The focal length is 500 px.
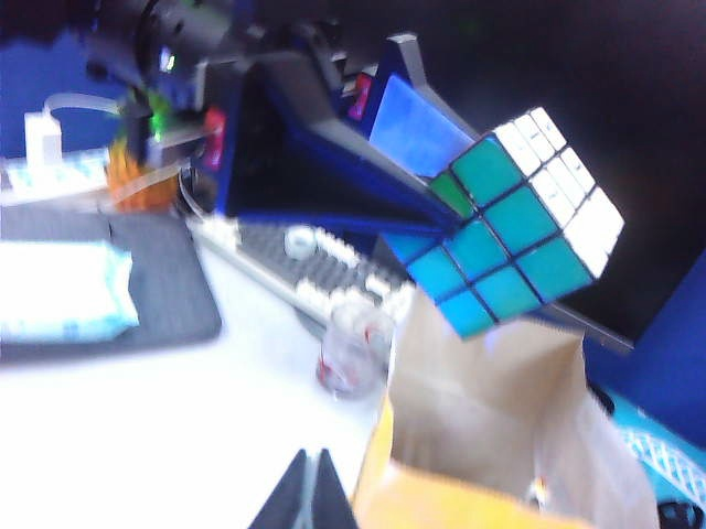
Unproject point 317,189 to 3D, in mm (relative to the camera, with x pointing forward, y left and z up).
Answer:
(189, 16, 28)

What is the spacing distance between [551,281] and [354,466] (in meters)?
0.385

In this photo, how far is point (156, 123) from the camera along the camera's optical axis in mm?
163

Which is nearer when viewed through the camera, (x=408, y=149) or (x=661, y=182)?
(x=408, y=149)

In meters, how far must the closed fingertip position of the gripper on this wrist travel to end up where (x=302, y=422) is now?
0.460

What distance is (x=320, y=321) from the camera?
0.657m

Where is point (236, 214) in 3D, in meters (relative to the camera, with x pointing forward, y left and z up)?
(0.188, 0.046, 0.018)

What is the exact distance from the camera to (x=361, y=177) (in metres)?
0.181

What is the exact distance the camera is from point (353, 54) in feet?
1.849

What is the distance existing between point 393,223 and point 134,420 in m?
0.408

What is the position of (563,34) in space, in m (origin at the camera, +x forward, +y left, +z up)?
(0.440, -0.178, 0.199)

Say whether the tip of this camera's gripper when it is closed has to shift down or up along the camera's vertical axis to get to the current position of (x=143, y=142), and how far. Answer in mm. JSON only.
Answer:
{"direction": "up", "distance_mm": 76}

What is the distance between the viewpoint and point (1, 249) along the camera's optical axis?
1.739 feet

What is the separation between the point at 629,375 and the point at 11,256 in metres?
0.723

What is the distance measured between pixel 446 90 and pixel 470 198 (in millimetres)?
368

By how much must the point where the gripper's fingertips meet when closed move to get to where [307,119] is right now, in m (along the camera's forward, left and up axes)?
(0.071, 0.008, 0.085)

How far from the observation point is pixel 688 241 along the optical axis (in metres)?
0.438

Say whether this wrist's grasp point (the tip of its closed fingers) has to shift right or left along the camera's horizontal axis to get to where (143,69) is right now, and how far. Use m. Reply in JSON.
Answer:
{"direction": "left", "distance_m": 0.086}

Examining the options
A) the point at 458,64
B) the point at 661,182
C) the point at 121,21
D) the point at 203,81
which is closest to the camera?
the point at 203,81

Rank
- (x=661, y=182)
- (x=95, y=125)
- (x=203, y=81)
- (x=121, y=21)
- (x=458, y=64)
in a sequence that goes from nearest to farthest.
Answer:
(x=203, y=81) < (x=121, y=21) < (x=661, y=182) < (x=458, y=64) < (x=95, y=125)

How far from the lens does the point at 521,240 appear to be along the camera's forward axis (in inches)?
7.16

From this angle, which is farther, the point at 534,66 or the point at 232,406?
the point at 232,406

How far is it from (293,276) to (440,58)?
335 mm

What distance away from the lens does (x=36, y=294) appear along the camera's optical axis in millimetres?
490

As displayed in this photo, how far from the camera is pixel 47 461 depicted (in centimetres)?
42.4

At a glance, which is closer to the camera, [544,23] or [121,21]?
[121,21]

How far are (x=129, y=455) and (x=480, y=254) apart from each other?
1.312 ft
